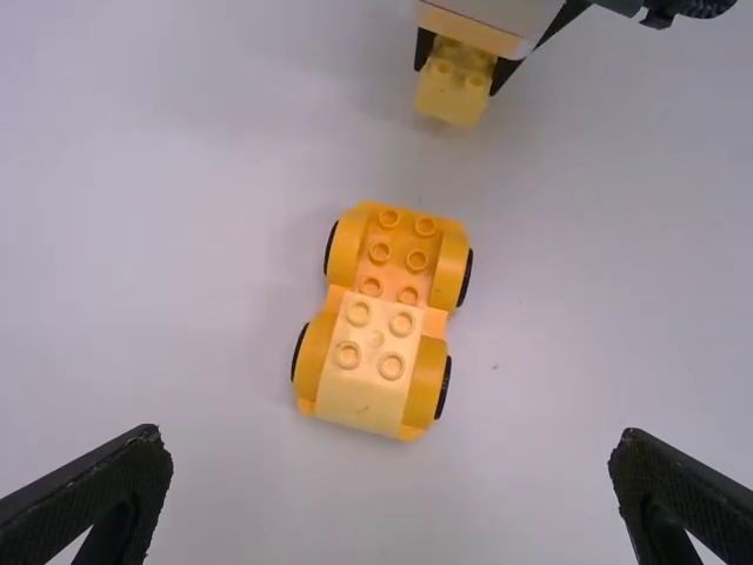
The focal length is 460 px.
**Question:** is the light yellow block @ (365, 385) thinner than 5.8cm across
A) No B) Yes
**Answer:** B) Yes

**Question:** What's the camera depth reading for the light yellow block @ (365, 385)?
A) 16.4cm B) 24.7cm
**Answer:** A) 16.4cm

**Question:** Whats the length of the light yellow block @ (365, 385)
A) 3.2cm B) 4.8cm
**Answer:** B) 4.8cm

